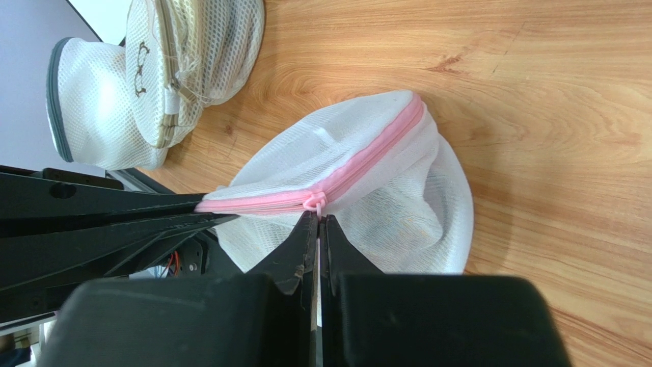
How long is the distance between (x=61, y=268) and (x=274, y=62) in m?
0.27

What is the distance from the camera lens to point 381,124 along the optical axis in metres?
0.16

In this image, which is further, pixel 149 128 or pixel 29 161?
pixel 29 161

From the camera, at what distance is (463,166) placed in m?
0.22

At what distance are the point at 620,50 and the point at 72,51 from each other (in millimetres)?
515

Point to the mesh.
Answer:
(398,199)

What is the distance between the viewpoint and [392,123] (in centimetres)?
16.3

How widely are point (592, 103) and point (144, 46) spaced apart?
375 millimetres

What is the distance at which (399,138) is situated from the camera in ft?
0.54

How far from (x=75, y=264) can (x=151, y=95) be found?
0.21m

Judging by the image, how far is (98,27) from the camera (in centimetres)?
53.2

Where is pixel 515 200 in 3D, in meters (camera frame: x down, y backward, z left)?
(0.011, -0.204, -0.121)

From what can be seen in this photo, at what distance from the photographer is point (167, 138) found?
1.045 ft

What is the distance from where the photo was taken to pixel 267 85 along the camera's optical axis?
0.35 metres

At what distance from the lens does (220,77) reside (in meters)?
0.33

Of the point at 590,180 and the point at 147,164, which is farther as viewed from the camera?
the point at 147,164

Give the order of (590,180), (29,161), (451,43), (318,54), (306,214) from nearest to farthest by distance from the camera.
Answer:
(306,214)
(590,180)
(451,43)
(318,54)
(29,161)

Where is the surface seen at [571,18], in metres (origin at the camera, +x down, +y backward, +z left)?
(-0.092, -0.182, -0.139)
